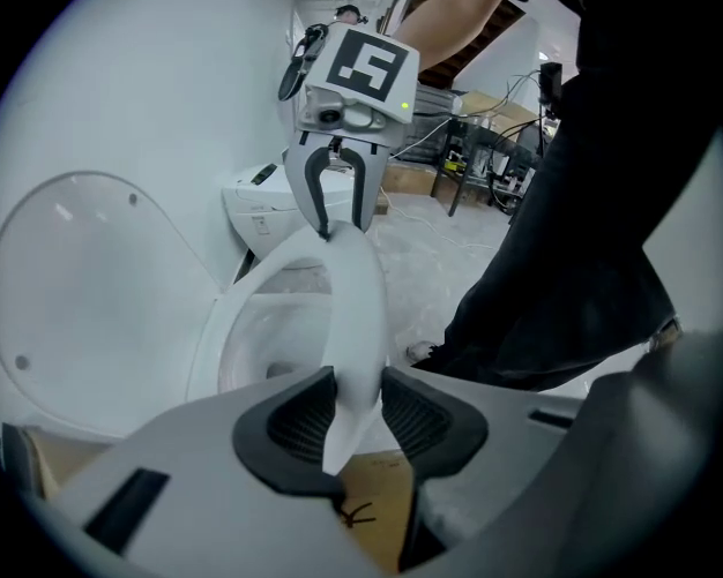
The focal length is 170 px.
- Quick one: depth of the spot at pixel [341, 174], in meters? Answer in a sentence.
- The camera is 0.79 m from the spot at pixel [341, 174].
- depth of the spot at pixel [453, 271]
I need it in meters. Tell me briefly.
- Estimated at 1.07 m.
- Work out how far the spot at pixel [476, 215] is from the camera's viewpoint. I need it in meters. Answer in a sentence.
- The spot at pixel [476, 215] sits about 1.68 m away.
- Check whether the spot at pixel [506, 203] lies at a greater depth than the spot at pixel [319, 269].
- Yes.
